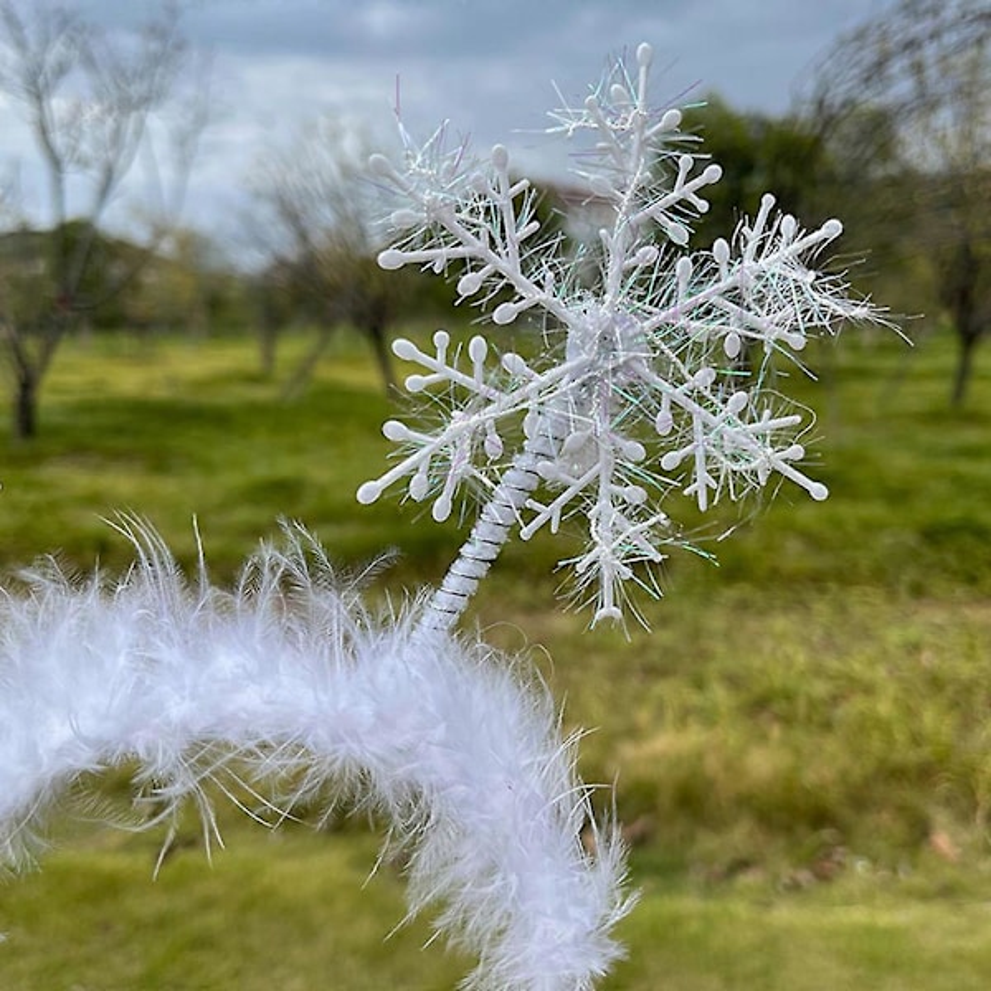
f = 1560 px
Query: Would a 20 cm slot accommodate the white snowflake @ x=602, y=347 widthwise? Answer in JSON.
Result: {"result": true}
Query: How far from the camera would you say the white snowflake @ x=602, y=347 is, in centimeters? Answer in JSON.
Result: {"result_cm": 27.8}
